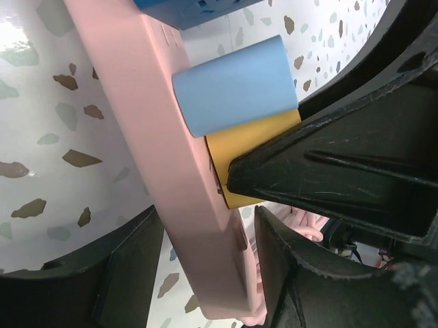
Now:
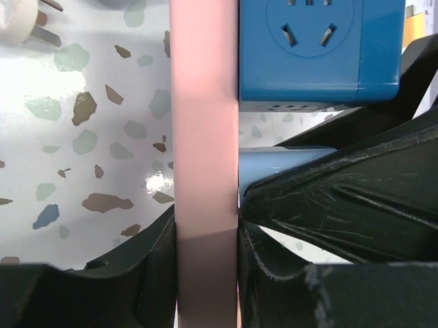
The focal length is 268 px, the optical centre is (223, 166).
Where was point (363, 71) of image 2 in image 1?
out of view
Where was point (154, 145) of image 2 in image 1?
[55, 78]
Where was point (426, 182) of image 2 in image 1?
moved
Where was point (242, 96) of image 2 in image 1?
moved
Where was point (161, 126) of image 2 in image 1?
[64, 47]
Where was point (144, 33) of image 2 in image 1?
out of view
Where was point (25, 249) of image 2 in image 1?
out of view
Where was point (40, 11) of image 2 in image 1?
out of view
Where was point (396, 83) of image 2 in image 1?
moved
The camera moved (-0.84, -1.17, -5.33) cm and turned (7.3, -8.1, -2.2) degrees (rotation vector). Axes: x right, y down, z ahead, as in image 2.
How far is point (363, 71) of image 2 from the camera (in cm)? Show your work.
Match in image 1: out of view, so can't triangulate
Estimated depth ≈ 9.5 cm
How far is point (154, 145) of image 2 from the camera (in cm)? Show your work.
Match in image 1: (55, 78)
Lens distortion: small
With the camera's turn undone = (55, 78) rotated by (-7.3, 8.1, 2.2) degrees = (111, 114)
Shift in x = 111 − 154 = -43 px
Pixels from centre = 111 − 223 = -112 px
Depth = (focal length × move right − pixels from centre × move ahead) / shift = (268 × (-0.84) − (-112) × (-5.33)) / (-43) = (-225.12 − 596.96) / (-43) = -822.08 / (-43) = 19.1 cm
